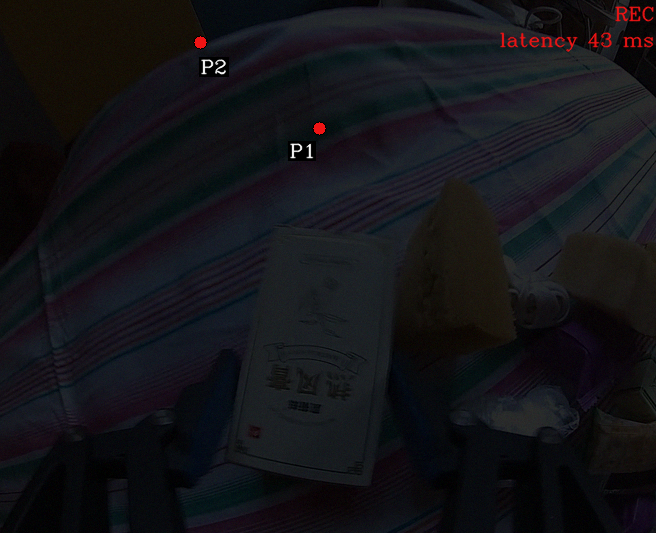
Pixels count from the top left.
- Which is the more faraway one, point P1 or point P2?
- Point P2
